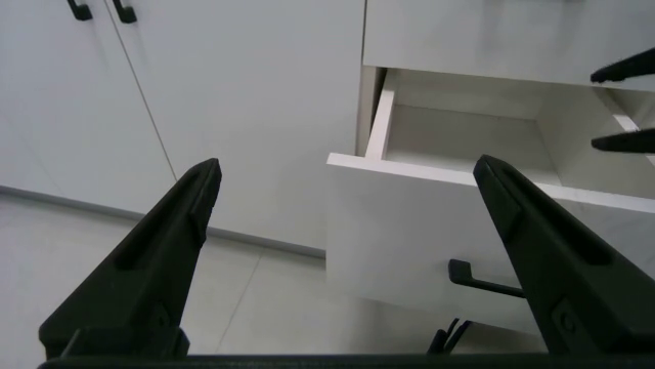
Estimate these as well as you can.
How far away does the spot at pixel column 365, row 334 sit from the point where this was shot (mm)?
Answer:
~714 millimeters.
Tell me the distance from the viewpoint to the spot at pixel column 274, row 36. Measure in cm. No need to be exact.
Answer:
~47 centimeters.
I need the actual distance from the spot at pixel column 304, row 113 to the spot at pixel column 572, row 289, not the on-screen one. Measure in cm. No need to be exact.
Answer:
~49 centimeters.
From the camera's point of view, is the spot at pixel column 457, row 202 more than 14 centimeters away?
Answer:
Yes.
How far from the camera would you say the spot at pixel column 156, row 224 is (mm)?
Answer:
~93 millimeters.
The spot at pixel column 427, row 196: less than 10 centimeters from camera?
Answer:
No.
